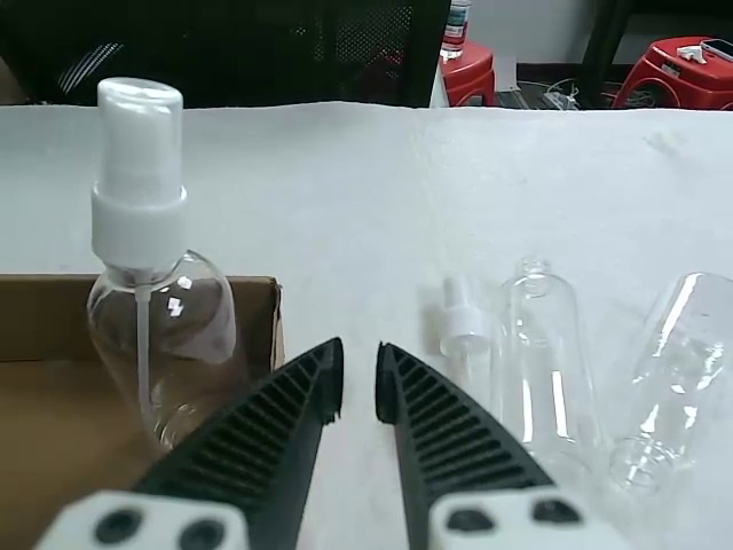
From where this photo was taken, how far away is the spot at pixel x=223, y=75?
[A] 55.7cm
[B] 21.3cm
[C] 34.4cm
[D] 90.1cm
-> [A]
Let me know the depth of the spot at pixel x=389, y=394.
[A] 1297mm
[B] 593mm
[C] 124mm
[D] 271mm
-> [C]
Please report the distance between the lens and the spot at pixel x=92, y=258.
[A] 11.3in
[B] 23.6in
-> [A]
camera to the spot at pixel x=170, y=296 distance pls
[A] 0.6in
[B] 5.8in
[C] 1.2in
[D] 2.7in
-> [B]
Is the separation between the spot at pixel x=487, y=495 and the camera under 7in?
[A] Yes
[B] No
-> [A]
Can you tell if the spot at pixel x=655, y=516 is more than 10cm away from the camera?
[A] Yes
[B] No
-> [A]
